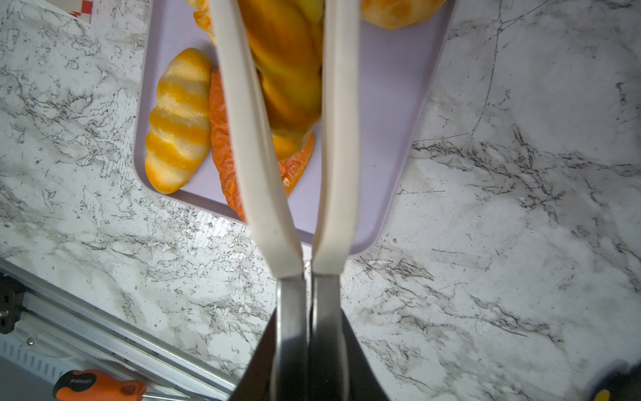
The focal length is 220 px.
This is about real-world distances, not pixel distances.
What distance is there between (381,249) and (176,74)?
0.253 meters

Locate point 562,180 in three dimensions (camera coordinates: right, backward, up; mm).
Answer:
(233, -209, 12)

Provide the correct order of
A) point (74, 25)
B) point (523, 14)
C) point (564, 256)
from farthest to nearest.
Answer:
point (74, 25)
point (564, 256)
point (523, 14)

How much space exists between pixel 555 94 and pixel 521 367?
257 millimetres

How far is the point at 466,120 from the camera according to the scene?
0.210 m

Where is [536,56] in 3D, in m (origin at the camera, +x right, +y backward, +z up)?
(0.198, -0.197, 0.113)

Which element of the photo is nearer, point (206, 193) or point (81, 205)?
point (206, 193)

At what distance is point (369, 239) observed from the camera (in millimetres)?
229

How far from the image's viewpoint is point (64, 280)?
0.288 meters

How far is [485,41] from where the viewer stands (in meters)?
0.200

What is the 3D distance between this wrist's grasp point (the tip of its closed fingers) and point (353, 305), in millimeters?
172

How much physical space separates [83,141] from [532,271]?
1.644 ft

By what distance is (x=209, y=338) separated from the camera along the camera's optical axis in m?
0.275

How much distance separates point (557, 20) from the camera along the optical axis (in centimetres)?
19.2

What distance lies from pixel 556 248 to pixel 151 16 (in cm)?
44.6

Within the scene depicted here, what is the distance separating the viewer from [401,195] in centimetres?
22.6

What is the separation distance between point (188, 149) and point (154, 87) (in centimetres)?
8.6

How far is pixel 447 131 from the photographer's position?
0.699ft

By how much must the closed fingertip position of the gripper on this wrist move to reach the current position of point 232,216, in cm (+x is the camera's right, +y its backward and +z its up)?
(-8.6, -14.4, 2.9)

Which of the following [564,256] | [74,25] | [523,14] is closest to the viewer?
[523,14]

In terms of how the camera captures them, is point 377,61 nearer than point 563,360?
Yes

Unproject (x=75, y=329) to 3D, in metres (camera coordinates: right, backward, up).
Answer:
(-0.313, -0.297, -0.167)

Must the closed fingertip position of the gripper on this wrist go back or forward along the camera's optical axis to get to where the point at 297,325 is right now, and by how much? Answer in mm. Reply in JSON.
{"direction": "back", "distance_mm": 32}

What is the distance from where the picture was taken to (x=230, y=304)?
26.6cm

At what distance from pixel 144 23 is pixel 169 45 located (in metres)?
0.037

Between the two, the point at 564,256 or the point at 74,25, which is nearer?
the point at 564,256

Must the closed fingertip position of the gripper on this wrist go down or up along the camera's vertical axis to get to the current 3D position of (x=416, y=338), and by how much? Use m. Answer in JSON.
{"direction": "down", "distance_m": 0.096}
